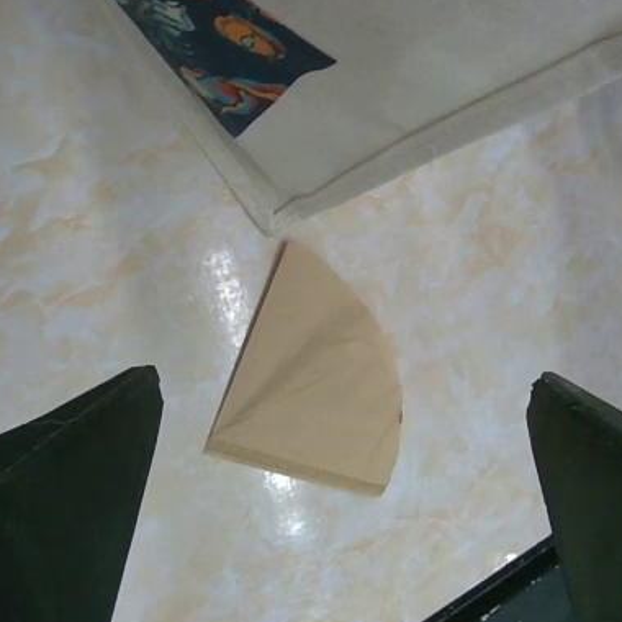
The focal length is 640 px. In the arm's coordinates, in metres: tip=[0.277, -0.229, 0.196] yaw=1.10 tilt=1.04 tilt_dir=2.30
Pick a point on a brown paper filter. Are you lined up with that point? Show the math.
Brown paper filter: pixel (311, 408)
Where the gripper would land if it went straight down: (148, 369)
Gap right in the picture ≈ 0.086 m
Gap up in the picture ≈ -0.022 m
Picture right, in the arm's axes = (cos(yaw), sin(yaw)) = (cos(1.10), sin(1.10)) = (0.454, 0.891)
Picture up, in the arm's axes = (-sin(yaw), cos(yaw)) = (-0.891, 0.454)
Move = gap right × picture right + gap up × picture up = 0.086 × (0.454, 0.891) + (-0.022) × (-0.891, 0.454) = (0.059, 0.067) m
Goal = tip + move = (0.277, -0.229) + (0.059, 0.067) = (0.336, -0.162) m
Distance to move = √(0.059² + 0.067²) = 0.089 m
Lined up (within 0.02 m)? 0.089 ≥ 0.02, so no
